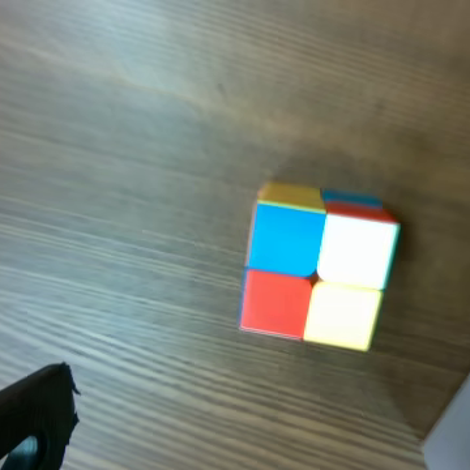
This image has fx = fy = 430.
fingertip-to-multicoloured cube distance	6 cm
